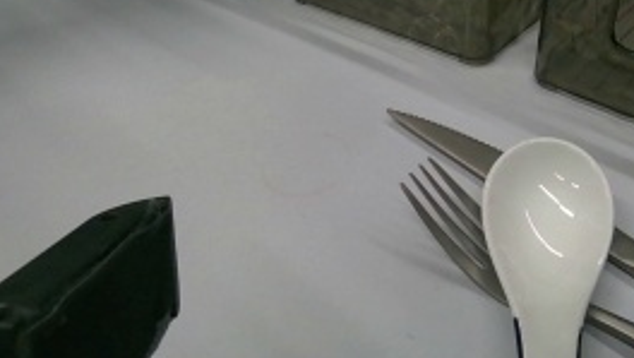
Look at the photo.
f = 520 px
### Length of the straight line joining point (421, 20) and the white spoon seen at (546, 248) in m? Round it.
0.15 m

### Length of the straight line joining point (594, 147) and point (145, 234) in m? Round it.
0.18 m

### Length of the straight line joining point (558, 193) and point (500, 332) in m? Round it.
0.05 m

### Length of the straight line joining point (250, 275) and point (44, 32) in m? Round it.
0.27 m

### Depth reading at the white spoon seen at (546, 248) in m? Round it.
0.16 m

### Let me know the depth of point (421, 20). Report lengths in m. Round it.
0.26 m

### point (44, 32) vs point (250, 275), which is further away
Point (44, 32)

